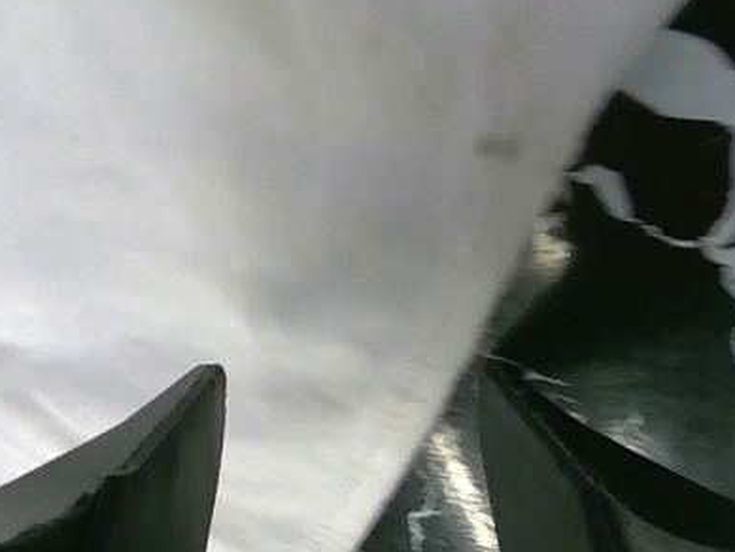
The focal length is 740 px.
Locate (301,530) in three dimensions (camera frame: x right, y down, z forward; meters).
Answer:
(-0.019, 0.072, 0.209)

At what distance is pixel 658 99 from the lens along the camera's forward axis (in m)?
0.108

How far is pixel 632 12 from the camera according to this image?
0.103 metres

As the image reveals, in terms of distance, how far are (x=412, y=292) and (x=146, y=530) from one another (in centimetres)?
7.0

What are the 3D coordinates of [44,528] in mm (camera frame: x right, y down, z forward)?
(-32, 25, 72)

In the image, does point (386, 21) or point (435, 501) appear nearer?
point (386, 21)

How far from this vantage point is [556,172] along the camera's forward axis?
120 millimetres

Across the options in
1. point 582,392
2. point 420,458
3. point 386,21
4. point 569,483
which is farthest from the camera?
point 420,458

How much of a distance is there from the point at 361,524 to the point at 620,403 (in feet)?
0.280

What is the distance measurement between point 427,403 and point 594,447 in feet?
0.204

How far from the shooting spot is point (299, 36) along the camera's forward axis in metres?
0.127

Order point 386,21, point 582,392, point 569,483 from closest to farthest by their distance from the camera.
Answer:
point 569,483
point 386,21
point 582,392

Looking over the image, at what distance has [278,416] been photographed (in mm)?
185

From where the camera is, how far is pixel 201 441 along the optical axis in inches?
5.00

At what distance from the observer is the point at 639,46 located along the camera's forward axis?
0.105m

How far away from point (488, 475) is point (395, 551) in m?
0.064

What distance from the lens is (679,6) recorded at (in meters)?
0.100

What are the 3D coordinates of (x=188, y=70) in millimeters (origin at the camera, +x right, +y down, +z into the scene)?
(-34, -39, 140)

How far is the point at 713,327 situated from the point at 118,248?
13.0 cm

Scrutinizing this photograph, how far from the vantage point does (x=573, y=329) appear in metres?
0.135

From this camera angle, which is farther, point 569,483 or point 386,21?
point 386,21

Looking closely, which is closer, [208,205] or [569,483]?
[569,483]

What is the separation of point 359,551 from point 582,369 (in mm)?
96
